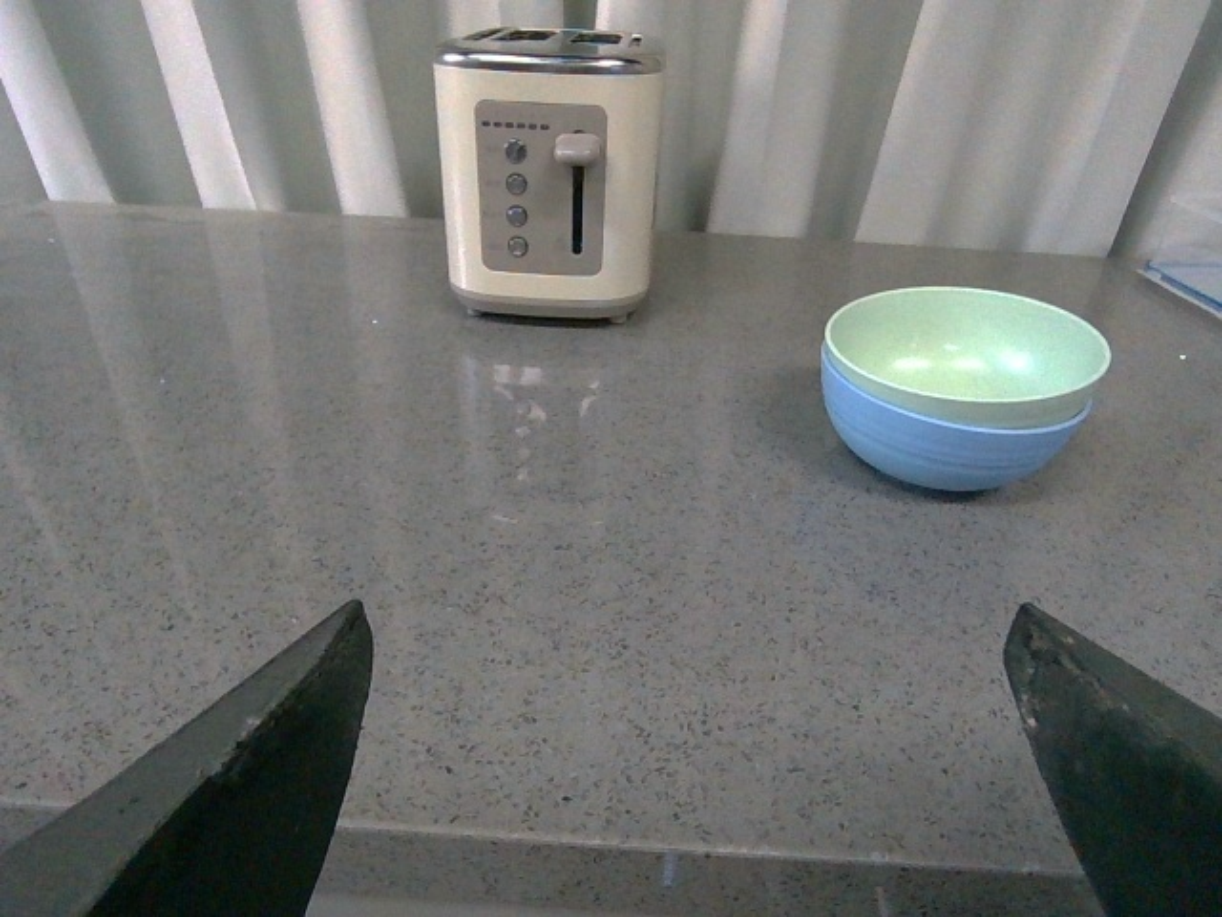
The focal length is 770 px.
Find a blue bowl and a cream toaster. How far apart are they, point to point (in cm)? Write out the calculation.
Blue bowl: pixel (909, 447), depth ≈ 36.0 cm
Cream toaster: pixel (548, 113), depth ≈ 47.2 cm
Difference across the image ≈ 27.7 cm
Depth difference = 47.2 - 36.0 = 11.2 cm
Distance = sqrt(difference across the image^2 + depth difference^2) = sqrt(27.7^2 + 11.2^2) = 29.9 cm
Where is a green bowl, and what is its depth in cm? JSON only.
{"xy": [978, 358], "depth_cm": 43.8}
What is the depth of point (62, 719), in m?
0.26
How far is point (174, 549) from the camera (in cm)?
33.2
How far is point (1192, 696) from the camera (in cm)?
28.5
